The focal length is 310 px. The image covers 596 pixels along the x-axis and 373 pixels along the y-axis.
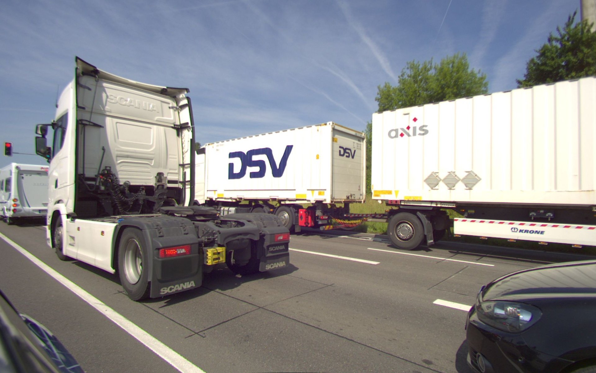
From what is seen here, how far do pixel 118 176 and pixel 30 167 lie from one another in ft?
31.5

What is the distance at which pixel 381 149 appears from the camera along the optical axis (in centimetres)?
1191

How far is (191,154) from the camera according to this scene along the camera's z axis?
304 inches

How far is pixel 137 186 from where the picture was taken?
23.5 feet

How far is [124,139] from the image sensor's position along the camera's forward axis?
686cm

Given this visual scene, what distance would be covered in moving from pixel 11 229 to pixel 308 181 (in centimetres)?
1220

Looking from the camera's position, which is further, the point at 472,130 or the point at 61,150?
the point at 472,130

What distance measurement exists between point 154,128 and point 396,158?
6.55 meters

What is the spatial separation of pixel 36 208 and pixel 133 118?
9765 mm

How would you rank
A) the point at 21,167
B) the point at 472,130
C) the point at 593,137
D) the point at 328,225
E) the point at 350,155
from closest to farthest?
the point at 593,137 → the point at 472,130 → the point at 350,155 → the point at 328,225 → the point at 21,167

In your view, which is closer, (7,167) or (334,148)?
(334,148)

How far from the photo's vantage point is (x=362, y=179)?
426 inches

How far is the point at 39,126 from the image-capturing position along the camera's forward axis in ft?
22.9

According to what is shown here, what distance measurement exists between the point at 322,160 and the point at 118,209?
6.41m

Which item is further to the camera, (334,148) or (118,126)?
(334,148)

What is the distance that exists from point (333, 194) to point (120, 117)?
650 cm

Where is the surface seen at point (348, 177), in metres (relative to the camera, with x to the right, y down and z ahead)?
(1.78, -0.24, 10.00)

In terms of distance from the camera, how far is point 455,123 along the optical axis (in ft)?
26.4

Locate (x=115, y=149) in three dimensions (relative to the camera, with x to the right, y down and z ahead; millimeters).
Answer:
(-3848, -743, 6697)

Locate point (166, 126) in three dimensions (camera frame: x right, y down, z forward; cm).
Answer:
(-316, -141, 768)

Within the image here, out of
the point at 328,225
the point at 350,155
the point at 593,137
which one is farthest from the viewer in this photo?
the point at 328,225

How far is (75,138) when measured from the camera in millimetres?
5958

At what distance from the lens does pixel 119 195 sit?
668 cm
